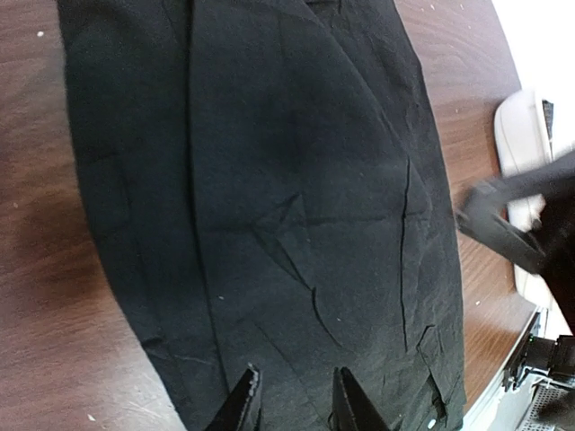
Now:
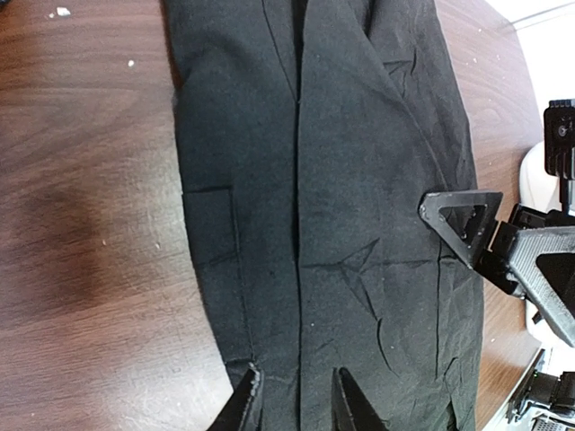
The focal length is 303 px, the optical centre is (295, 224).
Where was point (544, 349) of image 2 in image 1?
[539, 312]
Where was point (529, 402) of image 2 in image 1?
[527, 369]
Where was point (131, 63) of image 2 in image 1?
[40, 33]
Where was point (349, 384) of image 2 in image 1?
on the gripper
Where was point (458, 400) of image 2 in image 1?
[441, 371]
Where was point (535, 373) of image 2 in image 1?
[531, 338]
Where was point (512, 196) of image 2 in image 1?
[486, 146]
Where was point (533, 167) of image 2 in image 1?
[507, 116]
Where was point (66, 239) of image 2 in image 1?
out of view
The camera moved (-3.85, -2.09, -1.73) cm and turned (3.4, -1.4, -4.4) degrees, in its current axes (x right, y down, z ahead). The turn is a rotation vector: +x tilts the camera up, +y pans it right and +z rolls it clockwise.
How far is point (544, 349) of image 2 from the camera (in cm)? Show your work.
Same point in image 1: (539, 312)
Lens distortion: too large to triangulate
Depth by eye ≈ 47.7 cm
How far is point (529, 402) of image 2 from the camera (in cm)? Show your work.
Same point in image 1: (527, 369)
Lens distortion: too large to triangulate
Depth by eye ≈ 42.6 cm
